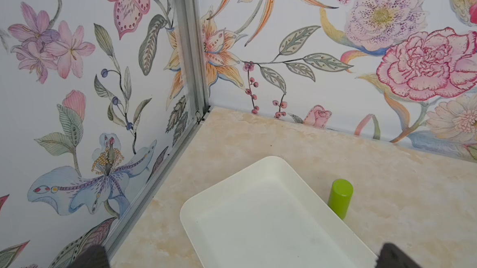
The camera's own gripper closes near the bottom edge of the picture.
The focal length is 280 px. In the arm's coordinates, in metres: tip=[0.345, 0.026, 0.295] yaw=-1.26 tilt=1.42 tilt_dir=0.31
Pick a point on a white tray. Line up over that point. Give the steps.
White tray: pixel (289, 266)
Going straight down, the gripper lands: below the image
Error right in the image ≈ 0.061 m
Error up in the image ≈ 0.135 m
Image right, in the arm's axes = (cos(yaw), sin(yaw)) = (cos(-1.26), sin(-1.26)) = (0.306, -0.952)
Image up, in the arm's axes = (-sin(yaw), cos(yaw)) = (0.952, 0.306)
Move = error right × image right + error up × image up = 0.061 × (0.306, -0.952) + 0.135 × (0.952, 0.306) = (0.147, -0.017) m
Target = tip + move = (0.345, 0.026) + (0.147, -0.017) = (0.492, 0.009) m
Length of the move = √(0.147² + (-0.017)²) = 0.148 m
Lined up before moving (within 0.02 m)? 0.148 ≥ 0.02, so no
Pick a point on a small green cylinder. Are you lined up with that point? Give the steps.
Small green cylinder: pixel (341, 193)
Going straight down, the gripper lands: below the image
Error right in the image ≈ 0.139 m
Error up in the image ≈ 0.201 m
Image right, in the arm's axes = (cos(yaw), sin(yaw)) = (cos(-1.26), sin(-1.26)) = (0.306, -0.952)
Image up, in the arm's axes = (-sin(yaw), cos(yaw)) = (0.952, 0.306)
Move = error right × image right + error up × image up = 0.139 × (0.306, -0.952) + 0.201 × (0.952, 0.306) = (0.234, -0.071) m
Target = tip + move = (0.345, 0.026) + (0.234, -0.071) = (0.579, -0.045) m
Length of the move = √(0.234² + (-0.071)²) = 0.245 m
Lined up (within 0.02 m)? 0.245 ≥ 0.02, so no
